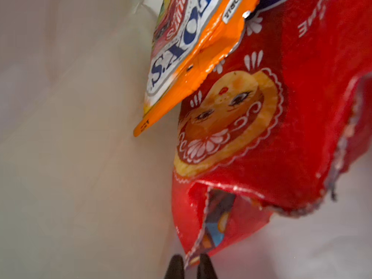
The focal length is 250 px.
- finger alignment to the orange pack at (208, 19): 1.4 cm right / 7.5 cm up
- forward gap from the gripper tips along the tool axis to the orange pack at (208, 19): 7.5 cm
